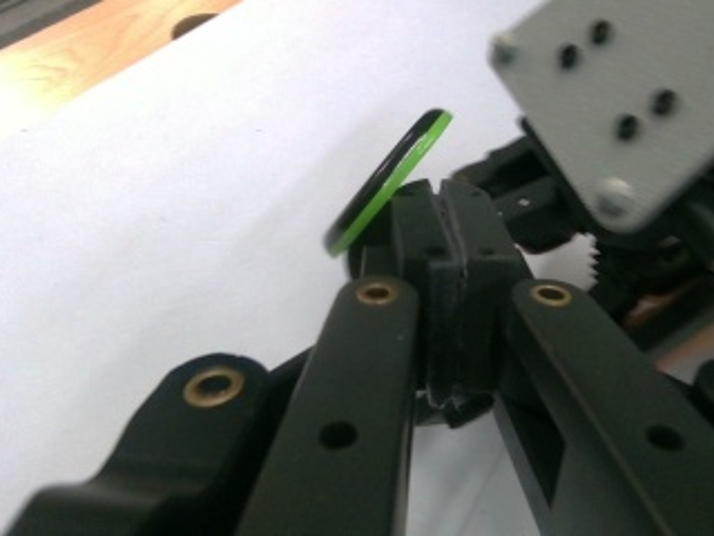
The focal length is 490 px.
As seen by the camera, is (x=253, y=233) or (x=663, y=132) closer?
(x=663, y=132)

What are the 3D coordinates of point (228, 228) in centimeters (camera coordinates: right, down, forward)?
(-6.3, -1.9, 24.9)

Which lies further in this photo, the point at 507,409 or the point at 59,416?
the point at 59,416

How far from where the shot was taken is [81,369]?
0.210 meters

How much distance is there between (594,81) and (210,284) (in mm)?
185

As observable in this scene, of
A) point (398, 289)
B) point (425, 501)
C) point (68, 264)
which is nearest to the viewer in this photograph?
point (398, 289)

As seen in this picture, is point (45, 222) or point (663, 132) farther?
point (45, 222)

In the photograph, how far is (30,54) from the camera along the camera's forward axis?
1.098 feet

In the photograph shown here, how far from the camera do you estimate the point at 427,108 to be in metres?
0.300

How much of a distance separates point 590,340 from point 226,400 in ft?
0.161

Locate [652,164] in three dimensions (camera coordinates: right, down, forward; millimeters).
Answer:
(57, -20, 88)

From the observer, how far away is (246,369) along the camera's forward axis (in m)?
0.067

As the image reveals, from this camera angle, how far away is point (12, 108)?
0.308 metres

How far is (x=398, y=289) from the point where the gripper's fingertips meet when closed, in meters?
0.029

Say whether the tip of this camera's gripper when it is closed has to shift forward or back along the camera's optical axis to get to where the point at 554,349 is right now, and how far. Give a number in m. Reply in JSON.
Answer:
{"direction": "back", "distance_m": 0.043}

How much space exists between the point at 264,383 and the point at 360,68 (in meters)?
0.292

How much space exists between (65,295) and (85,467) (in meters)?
0.078

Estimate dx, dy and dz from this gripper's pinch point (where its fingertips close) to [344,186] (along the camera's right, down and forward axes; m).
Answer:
(-0.021, -0.040, 0.159)

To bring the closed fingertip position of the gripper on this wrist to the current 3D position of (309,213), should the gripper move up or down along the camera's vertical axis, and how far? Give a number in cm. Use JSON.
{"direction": "up", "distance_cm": 2.4}

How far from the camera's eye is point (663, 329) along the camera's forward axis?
0.121 meters

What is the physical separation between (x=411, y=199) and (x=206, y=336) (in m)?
0.141

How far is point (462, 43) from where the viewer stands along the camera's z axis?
335 millimetres

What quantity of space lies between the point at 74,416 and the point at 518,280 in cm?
19.0

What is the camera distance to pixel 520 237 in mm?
166

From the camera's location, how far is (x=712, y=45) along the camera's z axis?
3.25 inches

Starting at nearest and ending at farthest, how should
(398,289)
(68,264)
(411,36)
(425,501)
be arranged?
(398,289) < (425,501) < (68,264) < (411,36)

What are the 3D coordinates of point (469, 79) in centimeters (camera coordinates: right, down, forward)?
(7.5, -12.5, 31.6)
